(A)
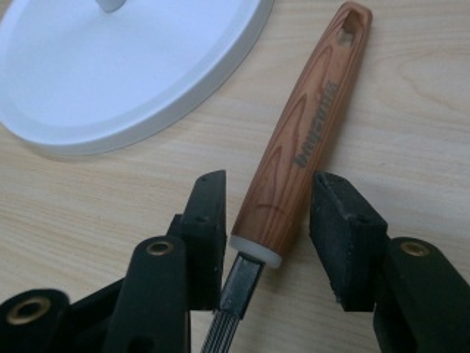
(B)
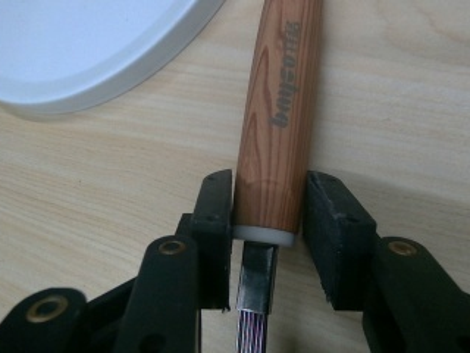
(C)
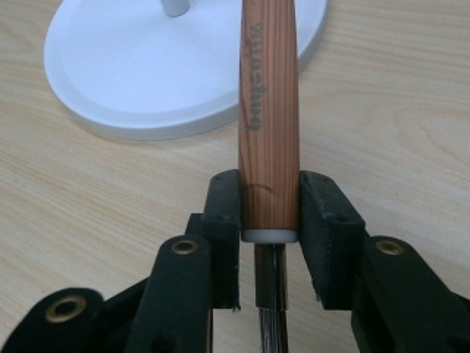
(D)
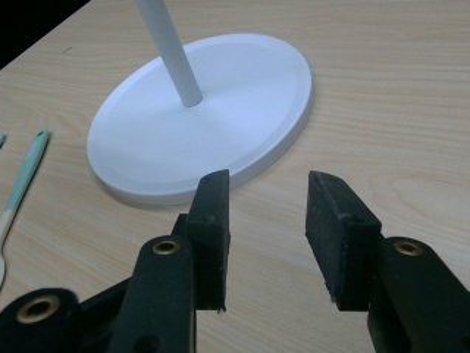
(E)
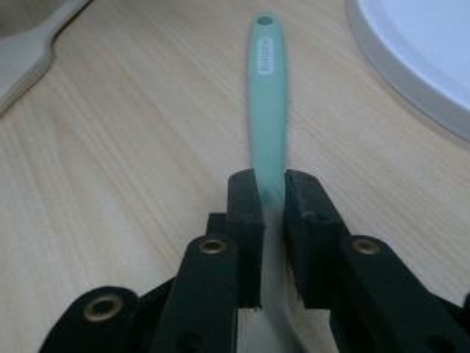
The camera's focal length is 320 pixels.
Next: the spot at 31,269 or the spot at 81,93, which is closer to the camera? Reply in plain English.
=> The spot at 31,269 is closer.
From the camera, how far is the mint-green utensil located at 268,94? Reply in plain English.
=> Close to 12 cm.
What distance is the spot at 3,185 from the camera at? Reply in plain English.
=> That's 13 cm.
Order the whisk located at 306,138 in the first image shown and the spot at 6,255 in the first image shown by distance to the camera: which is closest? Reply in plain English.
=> The whisk located at 306,138 in the first image shown, I think.
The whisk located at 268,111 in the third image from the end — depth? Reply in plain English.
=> The camera is 9 cm from the whisk located at 268,111 in the third image from the end.
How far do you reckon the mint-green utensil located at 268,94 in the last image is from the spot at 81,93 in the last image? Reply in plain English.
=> approx 9 cm
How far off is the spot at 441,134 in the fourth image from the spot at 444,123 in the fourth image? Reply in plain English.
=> Close to 1 cm.
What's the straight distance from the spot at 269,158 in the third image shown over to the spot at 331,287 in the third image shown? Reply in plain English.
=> Around 3 cm.
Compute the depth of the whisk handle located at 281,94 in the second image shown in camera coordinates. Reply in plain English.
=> 9 cm or so.
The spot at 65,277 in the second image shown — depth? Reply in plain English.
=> 15 cm or so.
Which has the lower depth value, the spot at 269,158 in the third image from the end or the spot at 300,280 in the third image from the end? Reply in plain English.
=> The spot at 269,158 in the third image from the end is nearer.
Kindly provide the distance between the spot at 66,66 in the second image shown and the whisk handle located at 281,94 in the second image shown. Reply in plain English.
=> Close to 12 cm.
